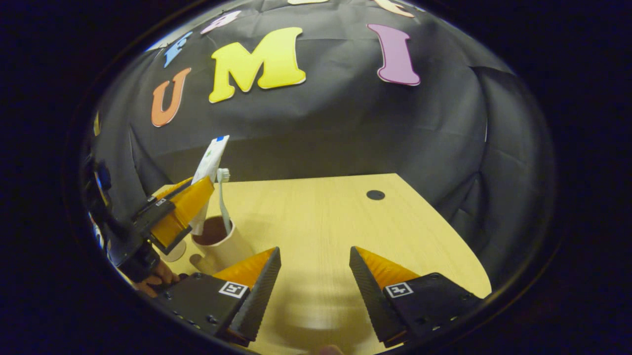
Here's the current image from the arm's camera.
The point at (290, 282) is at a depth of 201 mm.
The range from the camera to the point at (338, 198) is 415 mm.
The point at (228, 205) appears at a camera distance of 419 mm.
